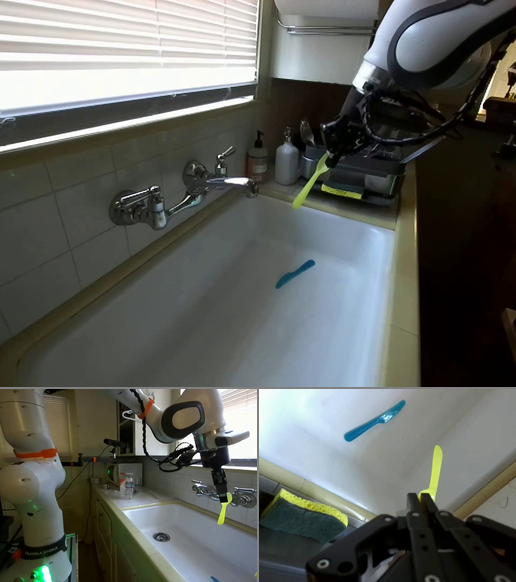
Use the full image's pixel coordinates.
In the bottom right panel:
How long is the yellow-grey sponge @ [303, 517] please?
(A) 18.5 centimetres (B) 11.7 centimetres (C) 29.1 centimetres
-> B
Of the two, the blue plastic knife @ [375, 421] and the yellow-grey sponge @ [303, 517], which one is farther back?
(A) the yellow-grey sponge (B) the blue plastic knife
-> B
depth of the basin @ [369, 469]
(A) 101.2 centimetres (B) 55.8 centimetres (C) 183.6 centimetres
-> B
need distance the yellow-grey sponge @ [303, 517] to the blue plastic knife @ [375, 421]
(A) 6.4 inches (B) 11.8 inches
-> B
